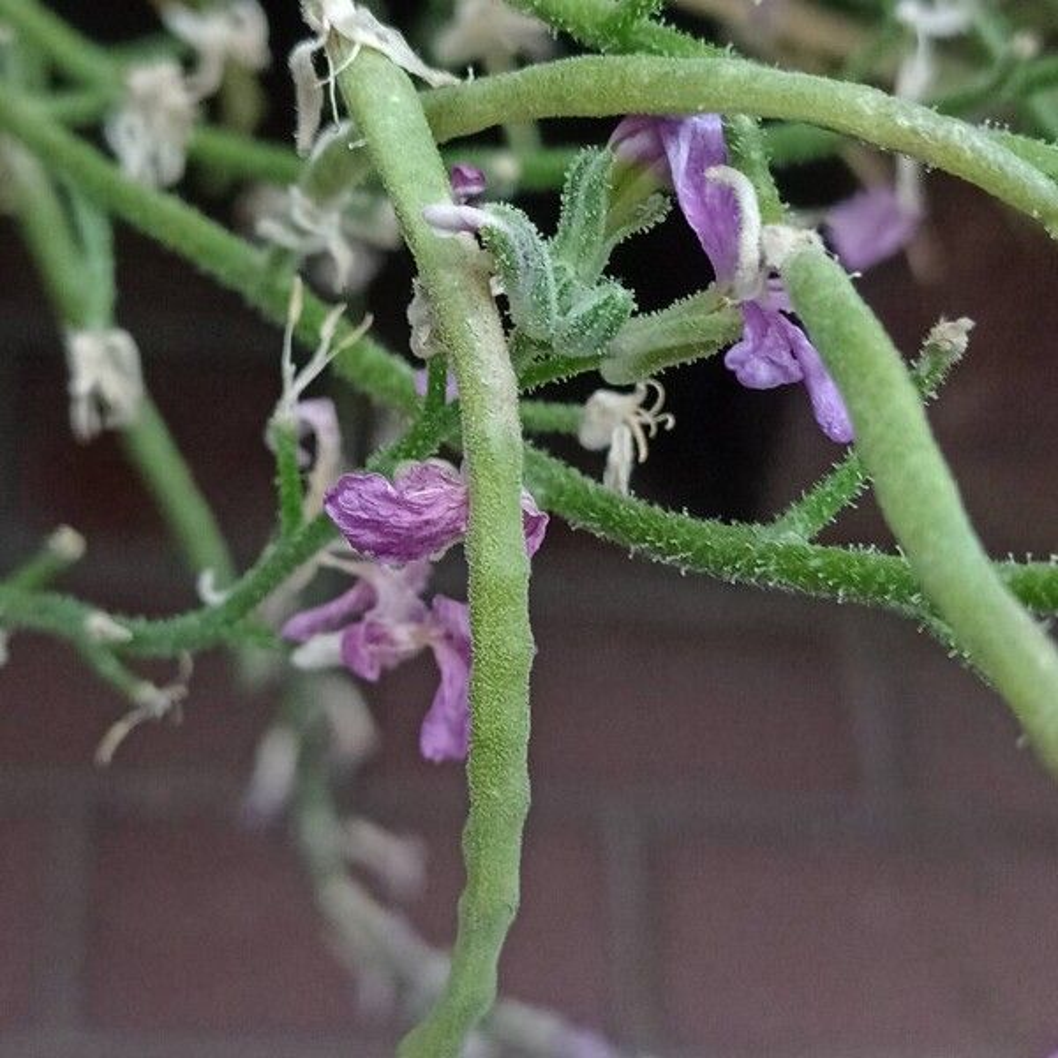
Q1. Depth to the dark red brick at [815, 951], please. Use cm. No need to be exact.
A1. 93 centimeters

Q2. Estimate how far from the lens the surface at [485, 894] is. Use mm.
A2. 346 millimeters

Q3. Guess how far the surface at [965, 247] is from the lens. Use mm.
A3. 898 millimeters

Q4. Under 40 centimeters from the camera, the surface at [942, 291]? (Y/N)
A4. N

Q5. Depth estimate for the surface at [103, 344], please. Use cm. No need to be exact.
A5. 58 centimeters

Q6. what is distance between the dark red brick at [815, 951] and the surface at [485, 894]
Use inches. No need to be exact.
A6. 24 inches

